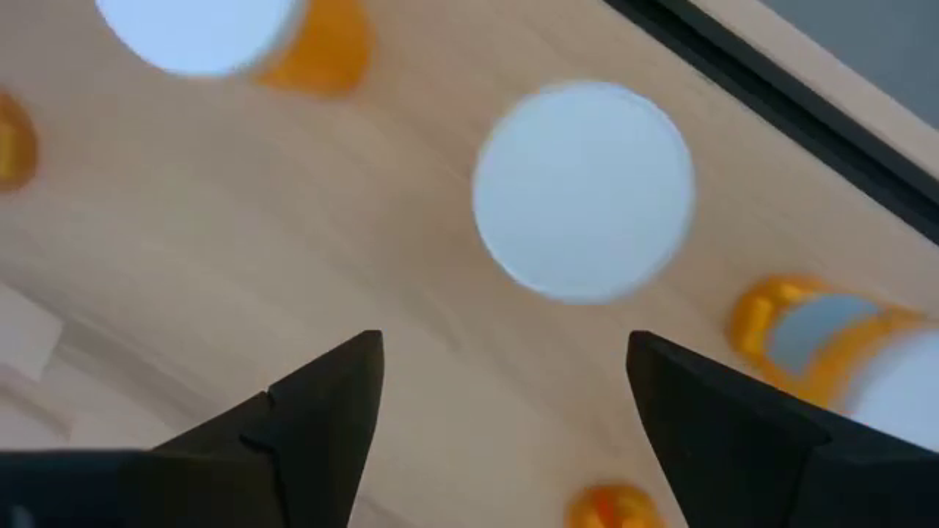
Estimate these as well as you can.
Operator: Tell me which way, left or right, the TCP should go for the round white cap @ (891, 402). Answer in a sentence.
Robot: From the hand's current position, the round white cap @ (891, 402) is to the right.
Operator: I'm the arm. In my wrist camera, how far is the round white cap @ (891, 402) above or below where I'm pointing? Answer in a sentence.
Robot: The TCP, moving up or down in the tool frame to center on the round white cap @ (891, 402), needs to go 1.1 cm down.
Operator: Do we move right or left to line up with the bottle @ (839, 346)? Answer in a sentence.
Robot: In the photo, the bottle @ (839, 346) is found to the right of the gripper.
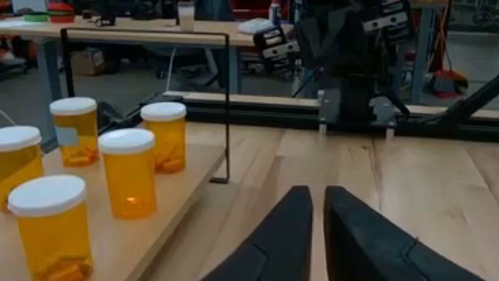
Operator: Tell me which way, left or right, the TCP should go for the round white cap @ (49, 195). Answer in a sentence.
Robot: From the hand's current position, the round white cap @ (49, 195) is to the left.
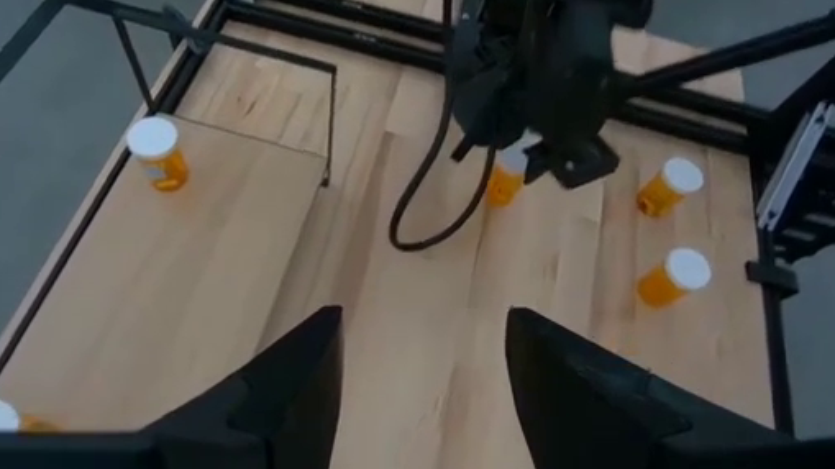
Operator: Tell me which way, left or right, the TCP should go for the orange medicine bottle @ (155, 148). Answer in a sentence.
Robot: From the hand's current position, the orange medicine bottle @ (155, 148) is to the left.
